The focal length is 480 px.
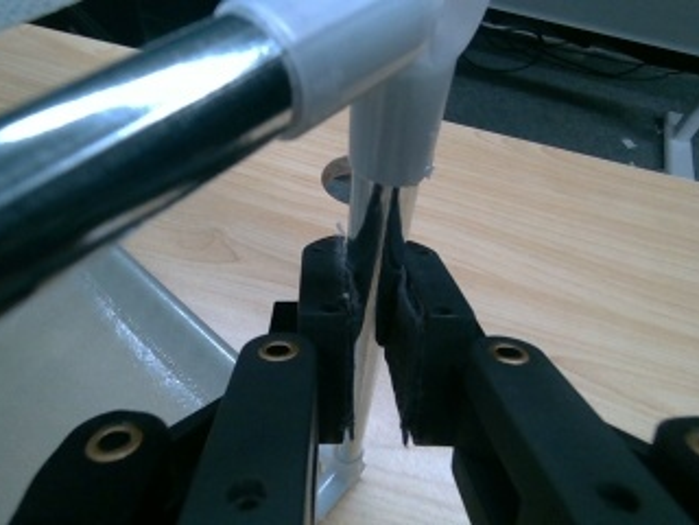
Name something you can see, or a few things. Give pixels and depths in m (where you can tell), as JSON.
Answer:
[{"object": "white corner joint", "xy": [400, 99], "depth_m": 0.069}, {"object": "shiny top rail", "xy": [64, 143]}, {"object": "upright post", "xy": [363, 219], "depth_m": 0.086}]

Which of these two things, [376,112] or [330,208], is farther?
[330,208]

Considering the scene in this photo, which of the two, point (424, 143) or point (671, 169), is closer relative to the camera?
point (424, 143)

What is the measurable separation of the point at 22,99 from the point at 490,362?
1.329 feet

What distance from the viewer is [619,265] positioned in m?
0.281

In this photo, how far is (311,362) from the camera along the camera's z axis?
0.229ft

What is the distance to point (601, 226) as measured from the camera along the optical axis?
299mm

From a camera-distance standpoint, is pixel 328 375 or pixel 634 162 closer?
pixel 328 375

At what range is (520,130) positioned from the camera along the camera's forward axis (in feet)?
4.609

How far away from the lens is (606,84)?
1.593m

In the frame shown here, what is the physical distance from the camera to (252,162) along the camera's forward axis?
314 millimetres

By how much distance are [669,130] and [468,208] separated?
4.732ft

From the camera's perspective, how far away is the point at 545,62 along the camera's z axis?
1.657m

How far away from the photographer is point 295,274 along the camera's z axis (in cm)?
26.1

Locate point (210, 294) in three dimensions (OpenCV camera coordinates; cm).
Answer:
(-7.4, 1.7, 24.8)

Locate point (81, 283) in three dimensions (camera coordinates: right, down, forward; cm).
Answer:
(-14.4, 1.1, 24.7)

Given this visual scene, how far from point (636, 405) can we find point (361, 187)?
213 mm

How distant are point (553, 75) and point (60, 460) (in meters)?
1.827
